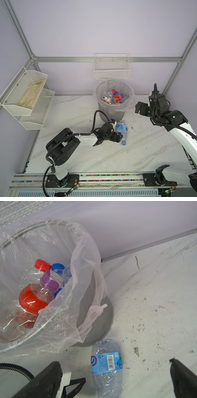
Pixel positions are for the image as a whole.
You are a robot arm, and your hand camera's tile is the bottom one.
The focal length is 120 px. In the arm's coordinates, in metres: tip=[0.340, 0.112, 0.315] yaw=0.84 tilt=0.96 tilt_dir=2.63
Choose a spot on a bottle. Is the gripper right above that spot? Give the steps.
Bottle: pixel (106, 371)
Going straight down, the gripper lands at: (142, 362)
Error right in the picture ~ -0.097 m
Error up in the picture ~ -0.022 m
Picture right, in the arm's axes = (cos(yaw), sin(yaw)) = (cos(0.84), sin(0.84)) = (0.667, 0.745)
Picture up, in the arm's axes = (-sin(yaw), cos(yaw)) = (-0.745, 0.667)
Move = error right * picture right + error up * picture up = -0.097 * (0.667, 0.745) + (-0.022) * (-0.745, 0.667) = (-0.048, -0.087) m
Target = tip + move = (0.340, 0.112) + (-0.048, -0.087) = (0.292, 0.025) m
Distance to move = sqrt((-0.048)**2 + (-0.087)**2) = 0.099 m
Lined up (within 0.02 m)? 0.099 >= 0.02, so no
